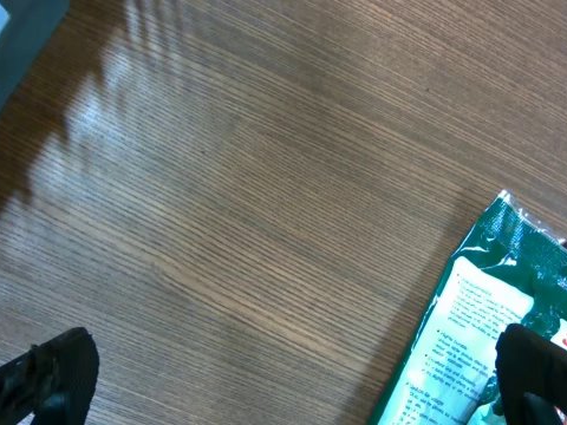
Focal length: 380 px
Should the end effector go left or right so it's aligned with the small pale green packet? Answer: right
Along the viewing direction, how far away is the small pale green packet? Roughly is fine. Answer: 22 centimeters
